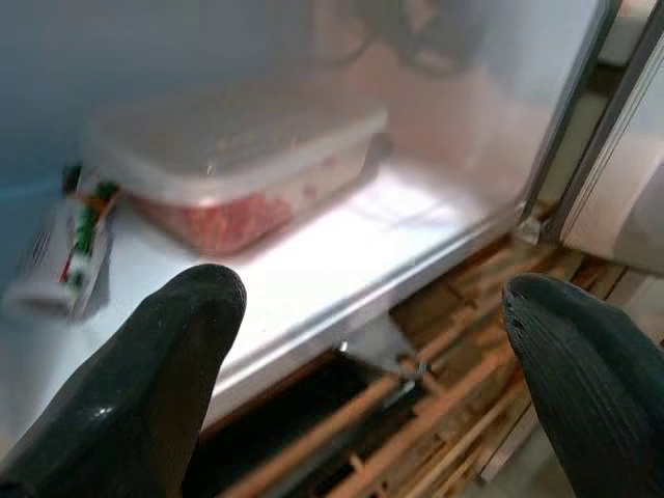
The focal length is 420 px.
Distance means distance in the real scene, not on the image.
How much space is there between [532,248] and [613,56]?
0.503 ft

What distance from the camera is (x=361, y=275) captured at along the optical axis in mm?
260

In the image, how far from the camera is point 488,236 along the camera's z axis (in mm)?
335

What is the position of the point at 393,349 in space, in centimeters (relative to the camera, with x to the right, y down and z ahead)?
(3.7, 6.2, 26.1)

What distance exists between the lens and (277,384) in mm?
237

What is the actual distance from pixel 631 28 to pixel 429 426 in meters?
0.273

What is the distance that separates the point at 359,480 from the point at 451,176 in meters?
0.251

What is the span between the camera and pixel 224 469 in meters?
0.205

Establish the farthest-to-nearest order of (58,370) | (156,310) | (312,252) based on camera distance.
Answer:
(312,252), (58,370), (156,310)

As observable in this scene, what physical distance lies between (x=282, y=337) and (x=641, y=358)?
177 millimetres

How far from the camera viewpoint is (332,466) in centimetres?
21.4

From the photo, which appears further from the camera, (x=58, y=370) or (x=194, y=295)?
(x=58, y=370)

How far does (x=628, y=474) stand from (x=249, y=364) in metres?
0.172

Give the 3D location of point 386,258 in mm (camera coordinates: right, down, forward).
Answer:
(35, 7, 275)

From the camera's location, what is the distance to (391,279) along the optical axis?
0.266m

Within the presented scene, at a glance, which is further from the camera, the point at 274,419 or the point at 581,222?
the point at 581,222

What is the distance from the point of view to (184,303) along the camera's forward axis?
0.239 feet

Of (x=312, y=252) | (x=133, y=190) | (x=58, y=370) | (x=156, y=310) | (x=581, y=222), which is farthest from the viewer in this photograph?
(x=581, y=222)

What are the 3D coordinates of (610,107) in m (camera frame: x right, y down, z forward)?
(0.186, -0.095, 0.281)

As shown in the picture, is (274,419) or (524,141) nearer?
(274,419)

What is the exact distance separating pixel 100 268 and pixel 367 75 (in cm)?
30.1

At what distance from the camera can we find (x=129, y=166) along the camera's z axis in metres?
0.223

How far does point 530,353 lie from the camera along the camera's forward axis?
0.087 metres
